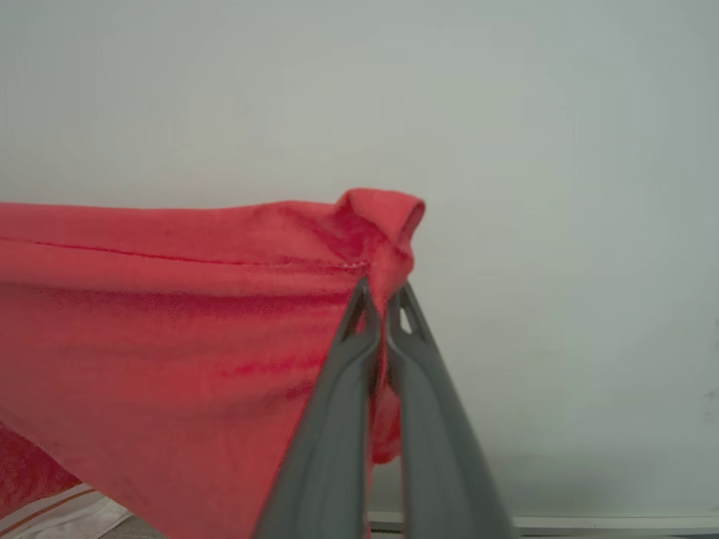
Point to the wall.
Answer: (x=574, y=112)
